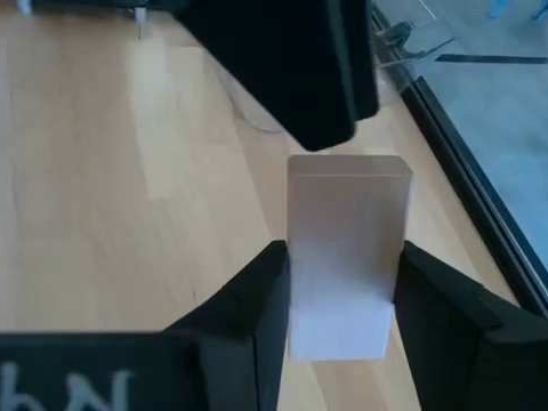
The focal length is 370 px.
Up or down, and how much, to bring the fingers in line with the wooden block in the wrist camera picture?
0.9 centimeters up.
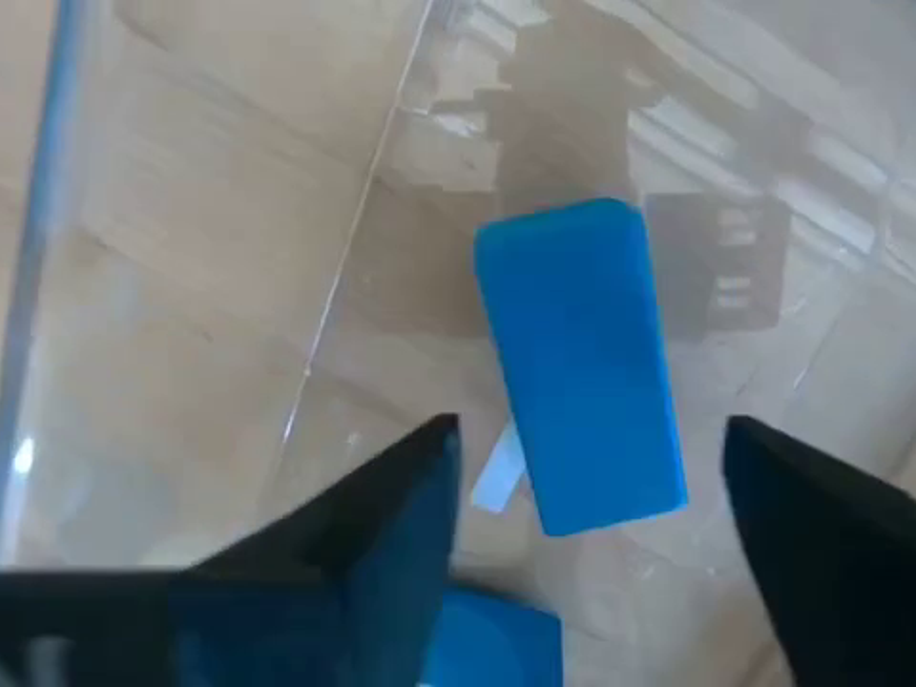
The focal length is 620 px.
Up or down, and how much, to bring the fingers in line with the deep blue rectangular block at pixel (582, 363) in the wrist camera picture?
1.1 centimeters up.
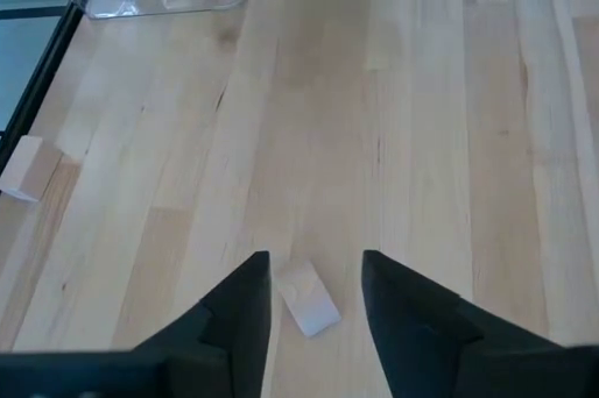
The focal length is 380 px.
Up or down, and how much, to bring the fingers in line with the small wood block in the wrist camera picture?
10.3 centimeters down.
